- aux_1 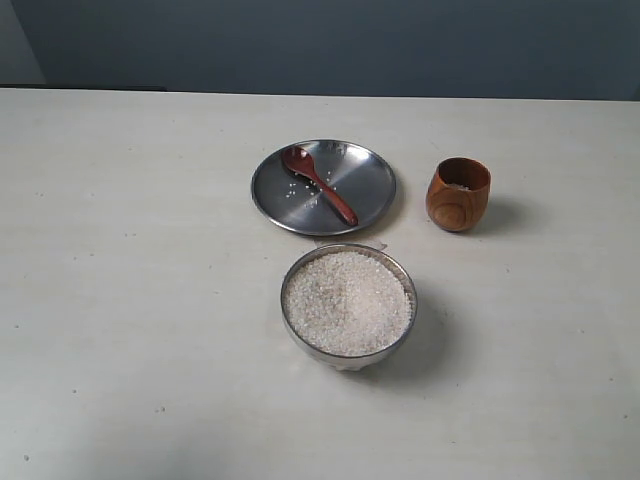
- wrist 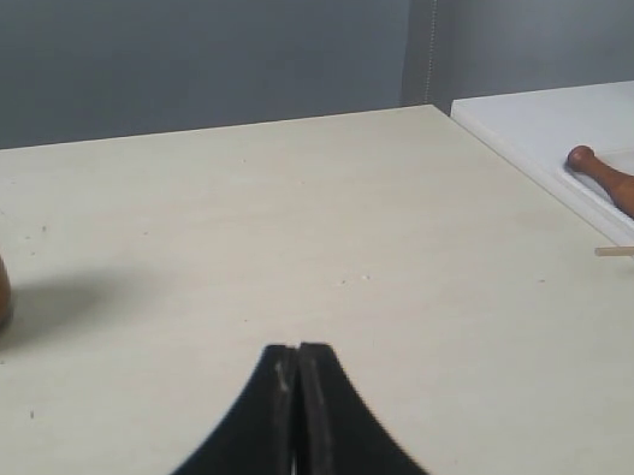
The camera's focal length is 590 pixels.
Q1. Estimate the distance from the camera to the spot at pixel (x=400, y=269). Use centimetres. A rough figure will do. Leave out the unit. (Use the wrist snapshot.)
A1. 45

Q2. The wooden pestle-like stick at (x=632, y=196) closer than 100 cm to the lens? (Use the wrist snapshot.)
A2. Yes.

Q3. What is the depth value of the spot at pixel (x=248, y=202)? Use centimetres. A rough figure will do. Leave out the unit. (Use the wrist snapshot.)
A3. 53

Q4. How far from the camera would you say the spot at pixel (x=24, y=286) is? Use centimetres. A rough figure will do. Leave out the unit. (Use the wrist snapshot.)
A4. 43

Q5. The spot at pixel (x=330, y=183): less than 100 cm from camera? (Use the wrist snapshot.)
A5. Yes.

